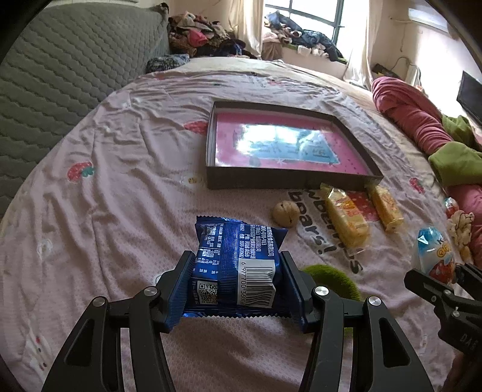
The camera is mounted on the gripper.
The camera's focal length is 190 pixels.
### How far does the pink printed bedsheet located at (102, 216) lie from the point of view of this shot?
18.8 cm.

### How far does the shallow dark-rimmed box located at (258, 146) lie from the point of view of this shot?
31.1 cm.

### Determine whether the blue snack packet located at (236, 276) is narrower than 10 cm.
Yep.

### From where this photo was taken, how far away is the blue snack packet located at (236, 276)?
9.9 cm.

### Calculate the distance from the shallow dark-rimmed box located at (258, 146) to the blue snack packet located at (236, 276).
25.9 cm.

